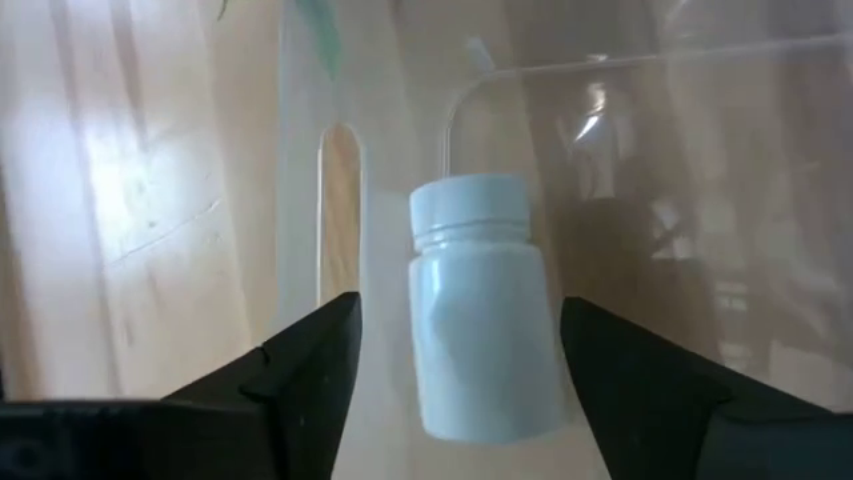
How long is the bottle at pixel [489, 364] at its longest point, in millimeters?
Looks like 72 millimeters.

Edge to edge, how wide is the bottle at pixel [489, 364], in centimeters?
It's about 3.8 centimeters across.

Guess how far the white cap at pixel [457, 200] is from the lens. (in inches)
4.7 inches or so.

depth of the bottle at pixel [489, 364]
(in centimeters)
11.4 centimeters or so.

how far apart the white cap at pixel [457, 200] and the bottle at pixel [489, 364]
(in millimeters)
~45 millimeters

